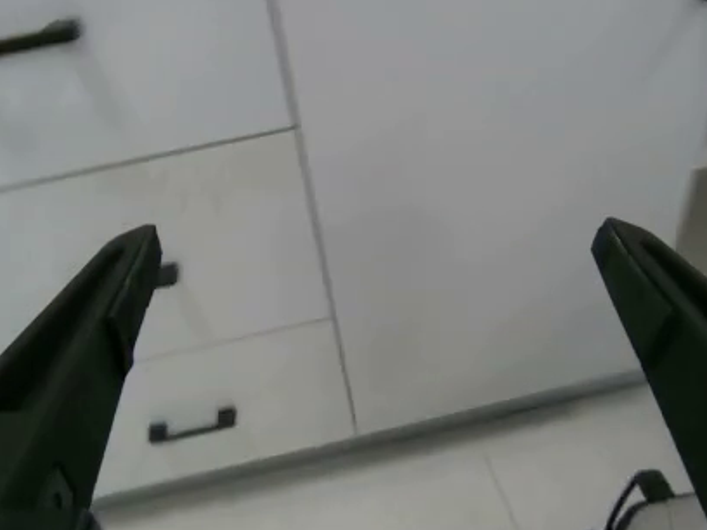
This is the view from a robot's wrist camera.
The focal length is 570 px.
Estimate the camera's range to the point at (409,432). In cm, please.
I'd estimate 83.0 centimeters.
Am I right that the point at (28,283) is closer to the camera than the point at (51,385), or not? (Y/N)
N
How far is the point at (668,272) from me, looking through this camera? In cm, please.
About 10.9 centimeters.
Kindly provide the distance between the point at (704,106) and the point at (408,160). In cm, please.
I get 29.4 centimeters.
What depth does the camera see the point at (408,160) at? In cm, please.
52.2 centimeters, roughly.
Give me the range from the camera to the point at (704,106). In cm, please.
Close to 55.6 centimeters.
